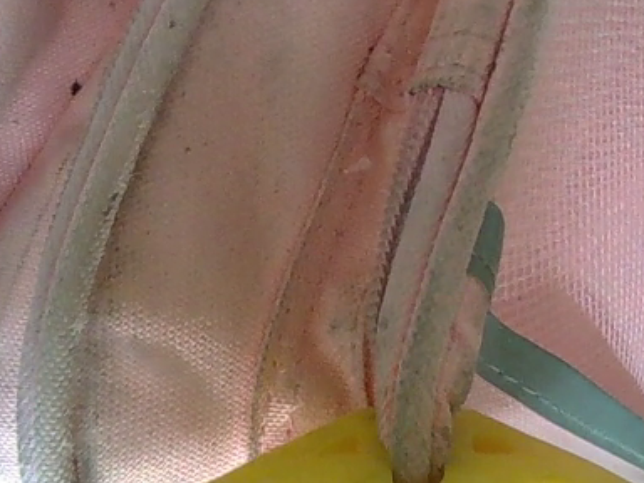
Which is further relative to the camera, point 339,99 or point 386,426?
point 339,99

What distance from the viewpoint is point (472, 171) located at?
0.372 ft

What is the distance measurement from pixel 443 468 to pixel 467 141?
6.1 centimetres

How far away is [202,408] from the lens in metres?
0.15

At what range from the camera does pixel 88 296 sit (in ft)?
0.44

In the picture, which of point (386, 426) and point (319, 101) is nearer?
point (386, 426)

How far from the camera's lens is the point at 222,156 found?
0.468ft

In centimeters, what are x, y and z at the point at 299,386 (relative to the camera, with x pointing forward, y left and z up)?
(14.7, 0.5, -3.1)

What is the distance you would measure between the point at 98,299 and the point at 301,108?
0.190 ft

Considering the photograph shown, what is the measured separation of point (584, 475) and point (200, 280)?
0.09 metres

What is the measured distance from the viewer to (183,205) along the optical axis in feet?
0.46

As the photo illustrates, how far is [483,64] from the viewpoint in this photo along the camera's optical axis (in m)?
0.12

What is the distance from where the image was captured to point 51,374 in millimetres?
134

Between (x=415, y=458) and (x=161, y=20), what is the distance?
9.4 cm

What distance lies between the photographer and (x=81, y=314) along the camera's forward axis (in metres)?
0.14

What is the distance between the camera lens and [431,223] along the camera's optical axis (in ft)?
0.38

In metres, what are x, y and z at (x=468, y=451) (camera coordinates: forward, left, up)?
(0.078, -0.017, -0.025)

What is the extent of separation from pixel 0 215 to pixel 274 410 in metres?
0.07

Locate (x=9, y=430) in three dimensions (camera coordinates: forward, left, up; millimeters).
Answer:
(153, 67, -41)
